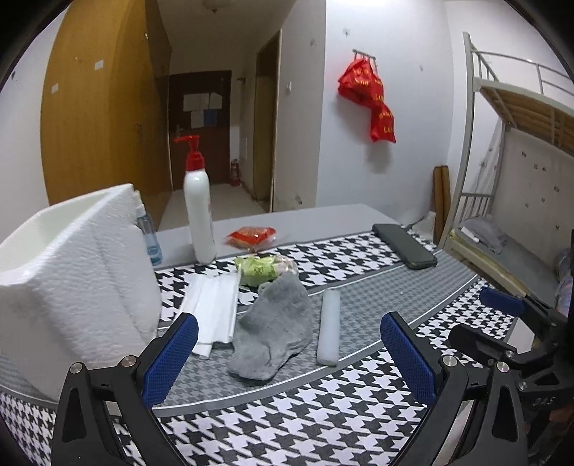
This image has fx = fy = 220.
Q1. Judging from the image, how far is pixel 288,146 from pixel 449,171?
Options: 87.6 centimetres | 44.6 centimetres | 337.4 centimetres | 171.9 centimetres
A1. 171.9 centimetres

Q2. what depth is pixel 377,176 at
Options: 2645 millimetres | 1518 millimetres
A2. 1518 millimetres

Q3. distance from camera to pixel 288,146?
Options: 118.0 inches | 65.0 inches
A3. 65.0 inches

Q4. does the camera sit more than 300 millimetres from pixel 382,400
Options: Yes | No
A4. No

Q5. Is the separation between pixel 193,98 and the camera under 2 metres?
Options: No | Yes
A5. No

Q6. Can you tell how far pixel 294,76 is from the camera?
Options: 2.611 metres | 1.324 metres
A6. 1.324 metres

